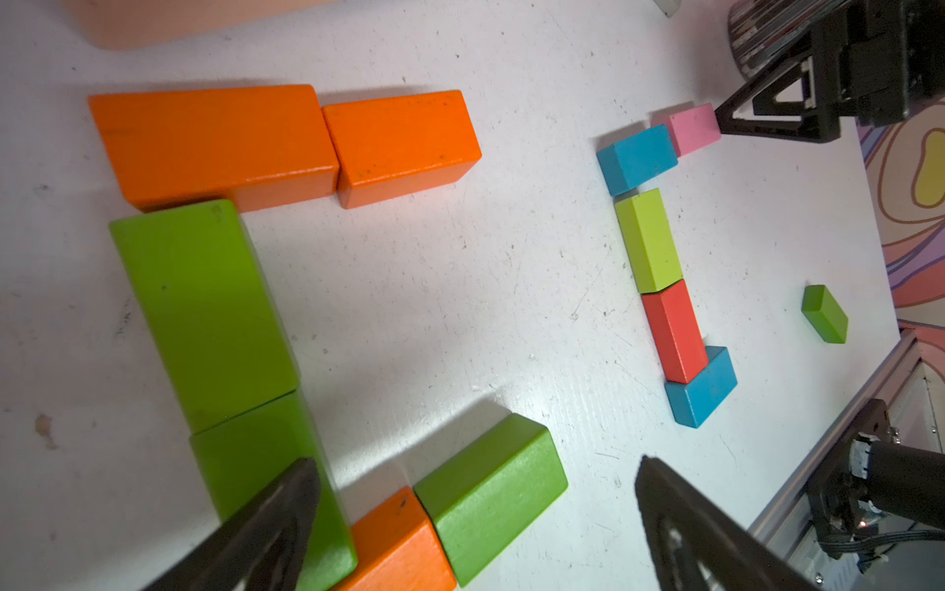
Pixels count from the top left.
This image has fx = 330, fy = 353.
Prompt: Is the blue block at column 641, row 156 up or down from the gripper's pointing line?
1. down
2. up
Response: 2

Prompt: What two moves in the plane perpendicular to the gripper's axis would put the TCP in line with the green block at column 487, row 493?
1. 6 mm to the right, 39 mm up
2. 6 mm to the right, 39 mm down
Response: 2

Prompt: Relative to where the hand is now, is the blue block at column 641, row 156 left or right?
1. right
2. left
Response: 1

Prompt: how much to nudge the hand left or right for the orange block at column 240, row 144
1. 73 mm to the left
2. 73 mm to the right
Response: 1

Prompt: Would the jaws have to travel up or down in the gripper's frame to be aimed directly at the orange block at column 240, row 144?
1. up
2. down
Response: 1

